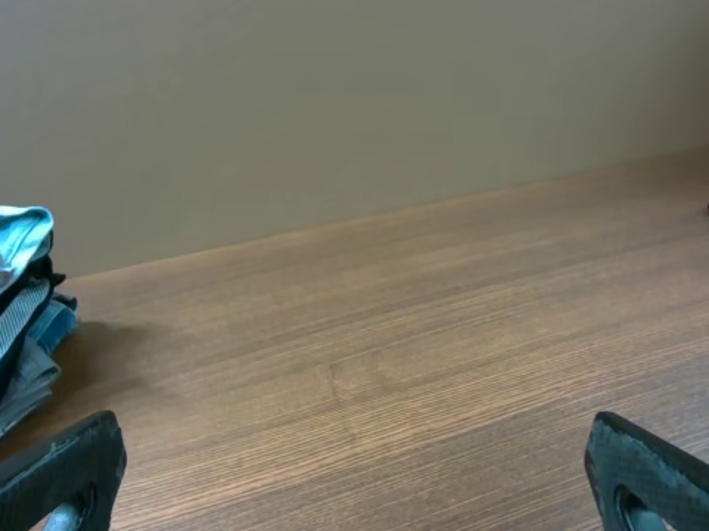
How far is the spot at x=149, y=182 from the plain wall at x=330, y=103, in centimetres? 22.7 centimetres
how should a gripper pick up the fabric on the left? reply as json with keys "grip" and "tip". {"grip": "pinch a fold of the fabric", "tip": "move further left first so more of it is in view, then lift slowly"}
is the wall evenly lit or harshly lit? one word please evenly
In this image, is the spot at x=383, y=77 over 30 centimetres away from the camera? yes
depth from camera for the plain wall at x=330, y=103
I need it in centimetres. 56.7 centimetres
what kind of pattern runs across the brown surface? it has a streaky wood grain with thin lines running along it.
